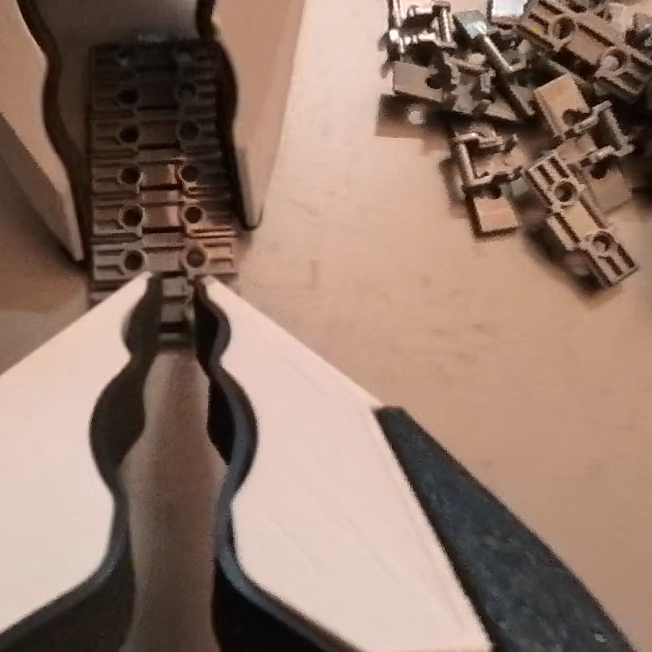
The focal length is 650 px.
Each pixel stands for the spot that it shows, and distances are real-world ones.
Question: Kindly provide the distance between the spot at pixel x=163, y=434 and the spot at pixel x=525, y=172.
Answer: 116 mm

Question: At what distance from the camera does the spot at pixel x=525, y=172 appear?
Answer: 186 mm

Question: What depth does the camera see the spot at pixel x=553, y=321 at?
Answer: 187 mm

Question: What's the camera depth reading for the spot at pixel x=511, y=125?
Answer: 199 mm

